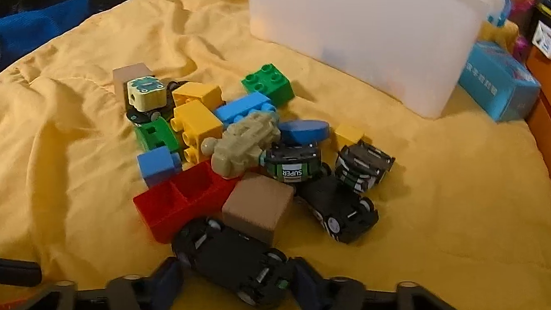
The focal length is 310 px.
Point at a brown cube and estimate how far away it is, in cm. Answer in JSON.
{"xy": [259, 210], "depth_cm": 15.4}
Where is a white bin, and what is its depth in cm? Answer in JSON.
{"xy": [365, 16], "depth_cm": 22.7}
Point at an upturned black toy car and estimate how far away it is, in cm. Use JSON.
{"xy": [236, 267], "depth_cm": 14.9}
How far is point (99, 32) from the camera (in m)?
0.346
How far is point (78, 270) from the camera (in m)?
0.153
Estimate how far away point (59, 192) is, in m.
0.189
